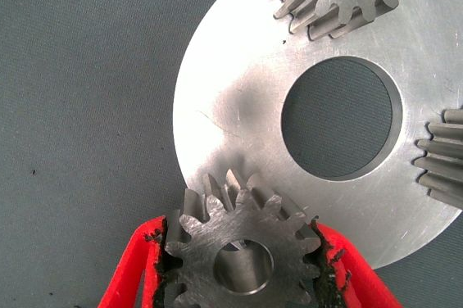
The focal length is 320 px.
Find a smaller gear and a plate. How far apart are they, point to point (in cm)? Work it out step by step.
Smaller gear: pixel (242, 269), depth ≈ 8.9 cm
Plate: pixel (242, 126), depth ≈ 12.9 cm
Gap across the image ≈ 4.4 cm
Depth gap = 12.9 - 8.9 = 4.0 cm
Straight-line distance = √(gap across the image² + depth gap²) = √(4.4² + 4.0²) = 5.9 cm
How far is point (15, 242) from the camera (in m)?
0.142
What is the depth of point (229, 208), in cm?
8.1
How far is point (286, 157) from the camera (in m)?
0.132
